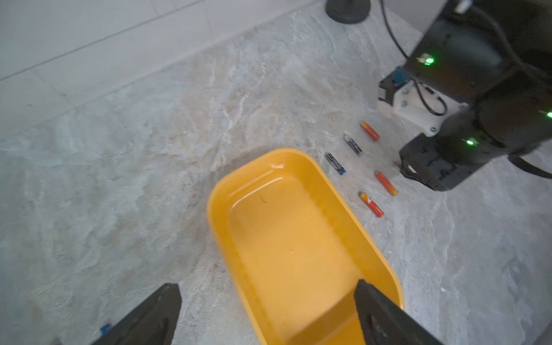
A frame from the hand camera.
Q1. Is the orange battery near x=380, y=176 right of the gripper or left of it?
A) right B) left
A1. A

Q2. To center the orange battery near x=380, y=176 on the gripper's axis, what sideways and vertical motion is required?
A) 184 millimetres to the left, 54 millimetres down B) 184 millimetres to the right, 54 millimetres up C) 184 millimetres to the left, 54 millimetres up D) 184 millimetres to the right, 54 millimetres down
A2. D

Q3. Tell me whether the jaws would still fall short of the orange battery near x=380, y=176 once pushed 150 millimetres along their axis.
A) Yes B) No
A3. A

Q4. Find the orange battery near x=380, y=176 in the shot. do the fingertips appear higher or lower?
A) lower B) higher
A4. A

